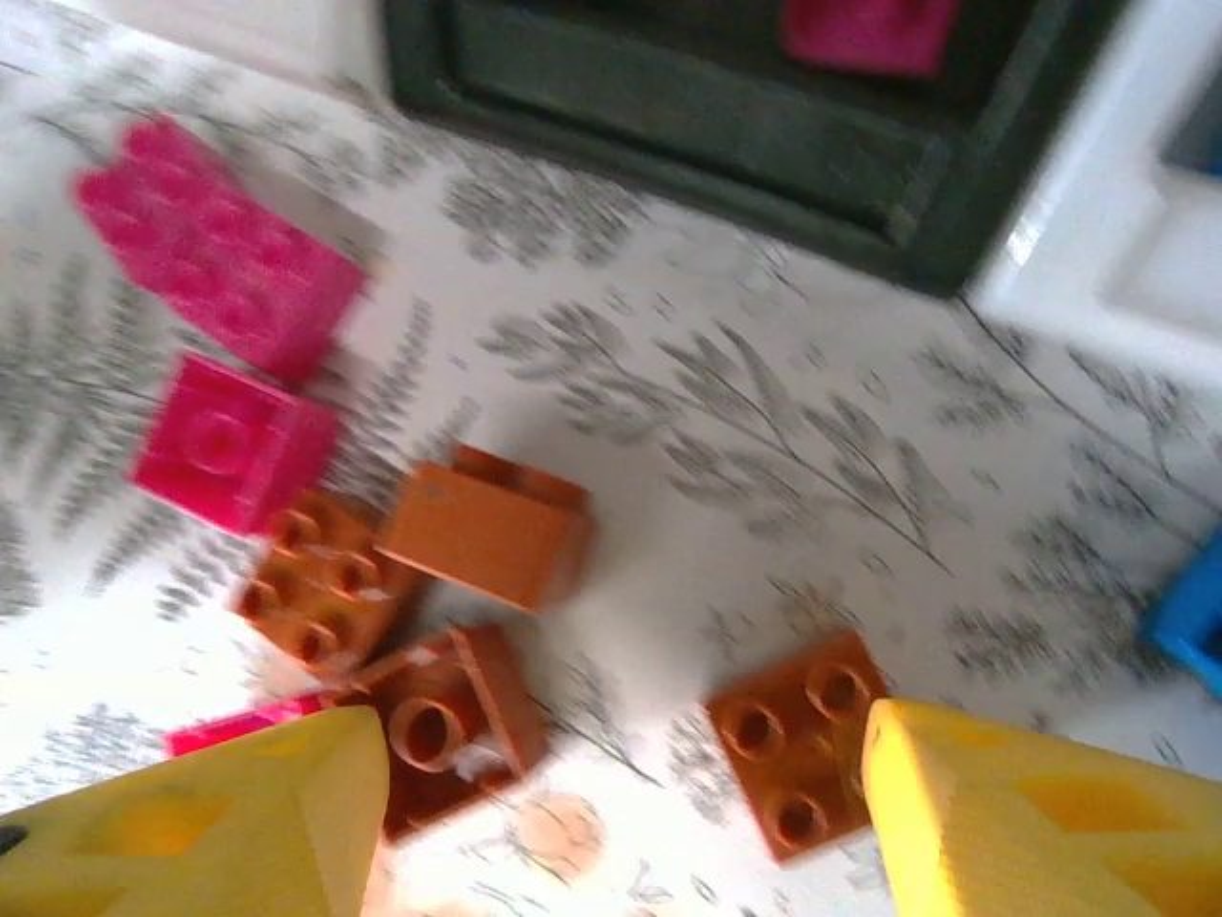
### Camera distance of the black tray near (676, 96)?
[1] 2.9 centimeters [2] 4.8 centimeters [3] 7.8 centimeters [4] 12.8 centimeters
4

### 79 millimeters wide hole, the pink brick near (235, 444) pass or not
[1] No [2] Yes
2

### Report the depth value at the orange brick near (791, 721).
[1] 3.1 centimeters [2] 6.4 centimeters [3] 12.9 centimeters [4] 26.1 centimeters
3

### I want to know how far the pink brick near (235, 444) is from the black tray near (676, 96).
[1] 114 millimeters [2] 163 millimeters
1

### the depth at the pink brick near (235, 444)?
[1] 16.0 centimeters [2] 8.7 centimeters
1

